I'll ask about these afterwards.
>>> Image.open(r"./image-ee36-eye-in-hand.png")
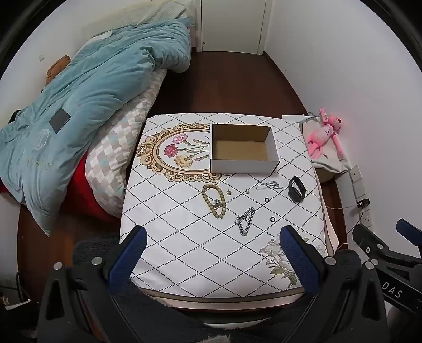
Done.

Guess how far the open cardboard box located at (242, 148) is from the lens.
18.8 inches

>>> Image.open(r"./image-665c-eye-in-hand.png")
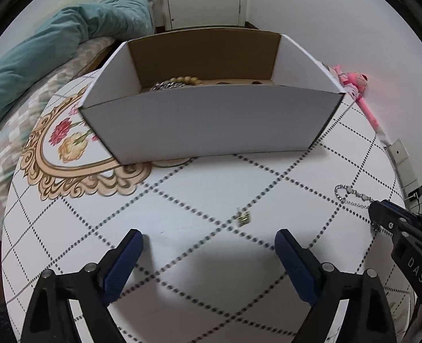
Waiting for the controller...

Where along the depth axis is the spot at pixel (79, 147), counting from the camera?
6.1 inches

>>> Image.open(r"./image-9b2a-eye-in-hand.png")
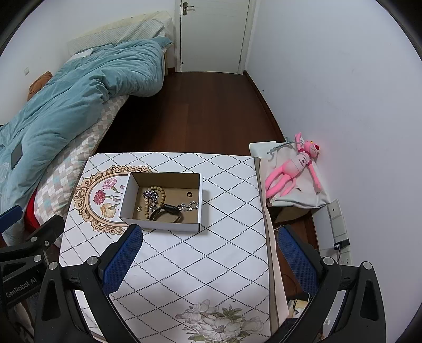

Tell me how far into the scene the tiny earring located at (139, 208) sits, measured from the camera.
15.0 inches

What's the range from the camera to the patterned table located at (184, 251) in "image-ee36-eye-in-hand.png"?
14.0 inches

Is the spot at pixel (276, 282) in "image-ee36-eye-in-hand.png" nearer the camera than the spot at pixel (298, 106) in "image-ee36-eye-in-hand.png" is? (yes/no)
yes

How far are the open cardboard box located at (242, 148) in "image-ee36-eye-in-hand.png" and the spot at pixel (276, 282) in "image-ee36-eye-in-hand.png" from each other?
15.3 inches

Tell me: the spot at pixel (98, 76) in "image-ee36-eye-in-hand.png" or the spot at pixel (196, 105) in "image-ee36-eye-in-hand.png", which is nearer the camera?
the spot at pixel (98, 76) in "image-ee36-eye-in-hand.png"

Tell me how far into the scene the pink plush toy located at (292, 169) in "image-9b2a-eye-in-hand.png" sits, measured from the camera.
29.8 inches

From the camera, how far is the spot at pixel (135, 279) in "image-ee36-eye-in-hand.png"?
12.4 inches

